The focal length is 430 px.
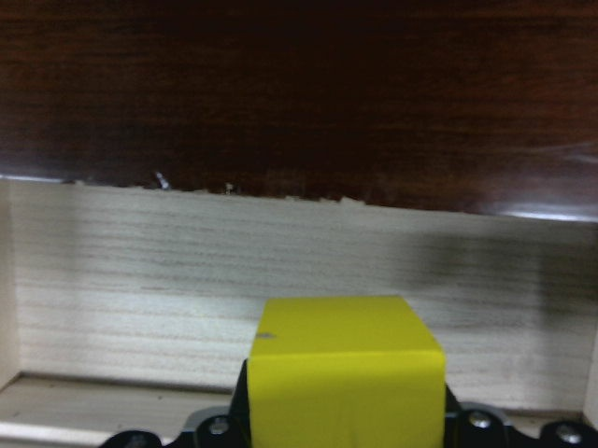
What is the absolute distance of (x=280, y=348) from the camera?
0.113 meters

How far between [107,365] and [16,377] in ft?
0.173

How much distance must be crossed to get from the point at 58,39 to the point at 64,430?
0.578 feet

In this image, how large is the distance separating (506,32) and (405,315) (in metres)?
0.086

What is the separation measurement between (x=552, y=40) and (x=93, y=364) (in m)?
0.252

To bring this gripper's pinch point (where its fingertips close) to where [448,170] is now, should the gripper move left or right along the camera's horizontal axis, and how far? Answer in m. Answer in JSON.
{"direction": "right", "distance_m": 0.029}

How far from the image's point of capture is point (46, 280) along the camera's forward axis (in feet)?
0.761

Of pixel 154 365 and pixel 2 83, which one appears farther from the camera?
pixel 154 365

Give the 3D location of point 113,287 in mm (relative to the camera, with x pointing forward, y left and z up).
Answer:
(230, 100, -33)

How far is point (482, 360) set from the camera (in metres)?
0.223

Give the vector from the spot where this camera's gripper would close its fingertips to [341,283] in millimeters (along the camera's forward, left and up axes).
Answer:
(61, -8, 28)

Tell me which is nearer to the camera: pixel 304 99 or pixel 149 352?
pixel 304 99

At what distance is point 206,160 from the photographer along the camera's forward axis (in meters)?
0.128

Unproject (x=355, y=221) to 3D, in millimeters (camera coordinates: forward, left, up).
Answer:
(216, -27, 2)

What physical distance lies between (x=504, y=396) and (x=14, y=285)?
0.266 meters

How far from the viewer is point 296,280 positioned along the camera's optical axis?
0.223 m

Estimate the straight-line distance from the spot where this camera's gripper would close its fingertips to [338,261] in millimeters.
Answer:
71

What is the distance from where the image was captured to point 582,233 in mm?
210

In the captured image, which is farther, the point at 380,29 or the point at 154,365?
the point at 154,365

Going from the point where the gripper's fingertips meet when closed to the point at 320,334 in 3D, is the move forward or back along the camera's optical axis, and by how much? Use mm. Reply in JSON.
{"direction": "back", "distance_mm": 39}

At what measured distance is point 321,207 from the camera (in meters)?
0.216

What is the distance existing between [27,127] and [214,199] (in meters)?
0.098

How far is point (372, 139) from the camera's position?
12.4cm

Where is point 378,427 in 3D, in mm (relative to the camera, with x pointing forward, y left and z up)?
(108, -19, -51)

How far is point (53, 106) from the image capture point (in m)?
0.130
